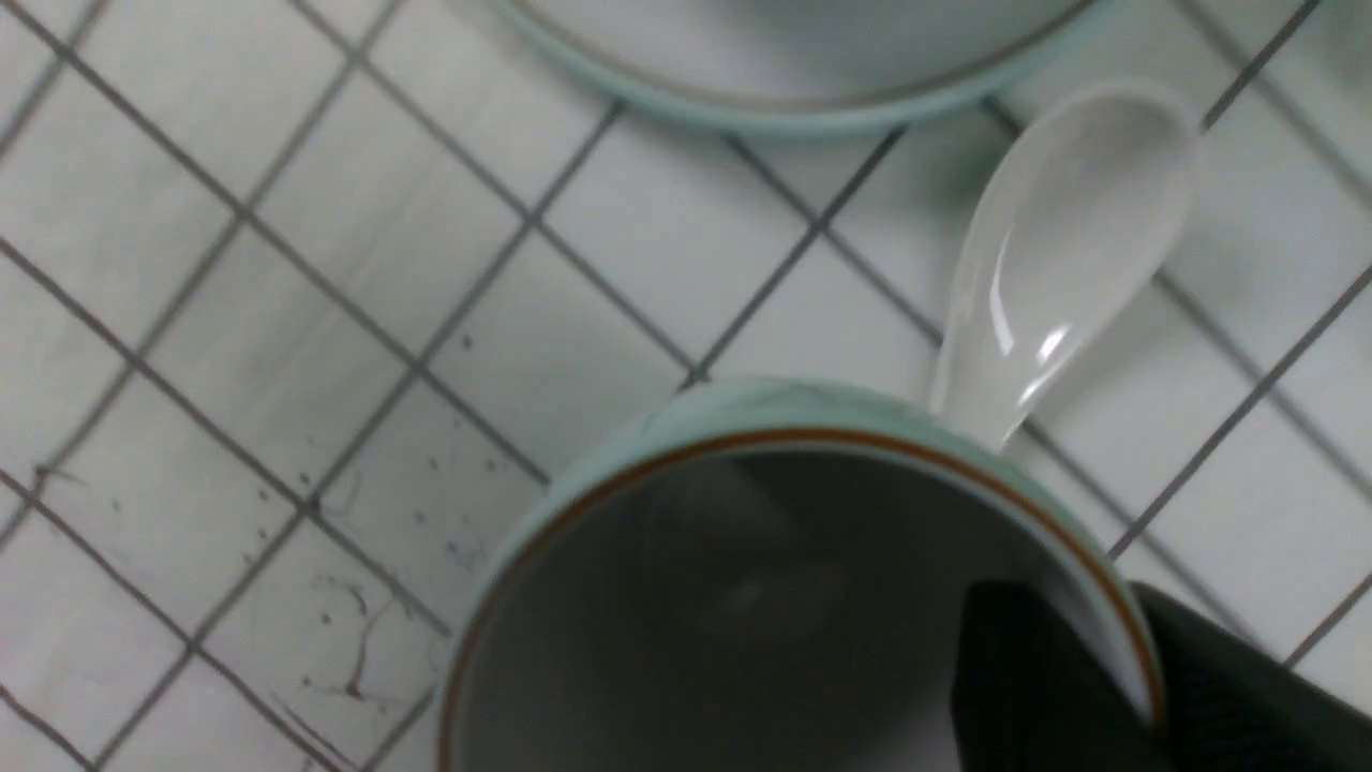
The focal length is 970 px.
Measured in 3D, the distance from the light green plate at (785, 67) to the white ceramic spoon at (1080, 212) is 6.7 centimeters.
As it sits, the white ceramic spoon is 3.1 centimeters tall.
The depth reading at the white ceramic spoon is 19.8 centimeters.
